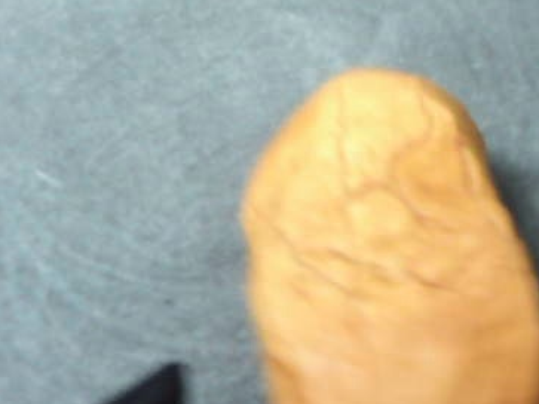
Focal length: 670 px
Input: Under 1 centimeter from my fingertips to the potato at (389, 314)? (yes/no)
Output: No
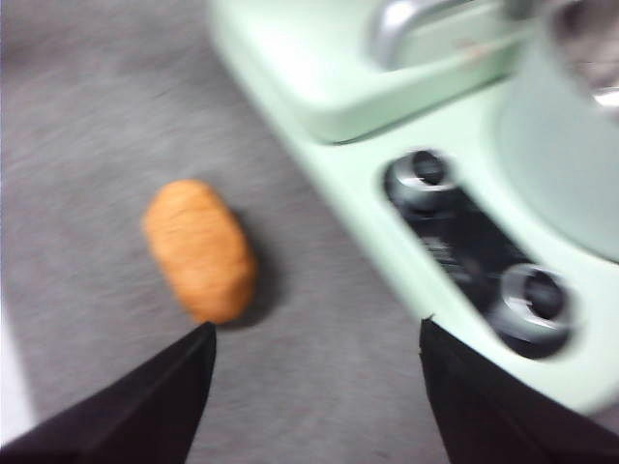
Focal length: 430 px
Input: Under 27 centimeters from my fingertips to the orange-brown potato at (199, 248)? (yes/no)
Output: Yes
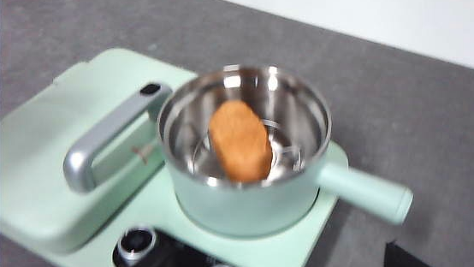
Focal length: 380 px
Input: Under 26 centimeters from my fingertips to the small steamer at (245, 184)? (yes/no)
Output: Yes
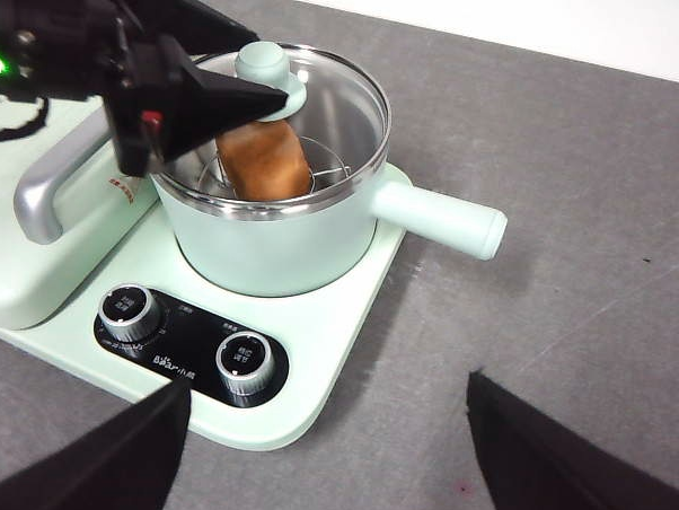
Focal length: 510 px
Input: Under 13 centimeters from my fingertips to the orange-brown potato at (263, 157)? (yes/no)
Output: No
